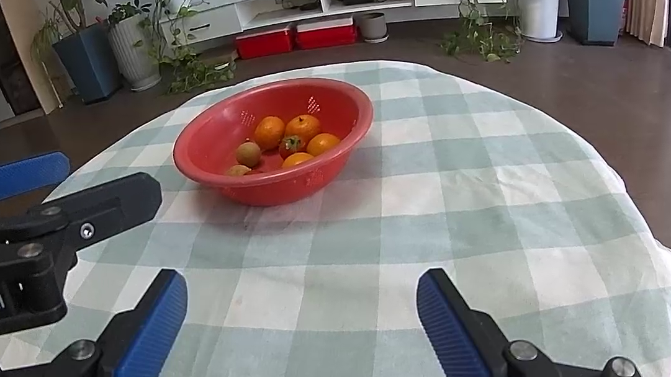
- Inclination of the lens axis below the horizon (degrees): 38 degrees
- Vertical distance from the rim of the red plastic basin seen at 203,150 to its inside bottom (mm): 55 millimeters
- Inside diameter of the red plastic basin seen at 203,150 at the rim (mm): 182 millimeters
